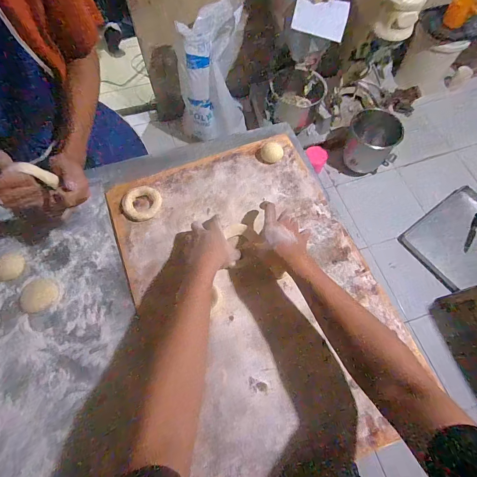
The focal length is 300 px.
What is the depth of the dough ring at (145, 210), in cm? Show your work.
Edges: (120, 203), (162, 203)
Physical span ≈ 8.7 cm
Apparent span = 162 - 120 = 42 px
Depth = focal length × physical span / apparent span = 300 × 8.7 / 42 = 62.1 cm
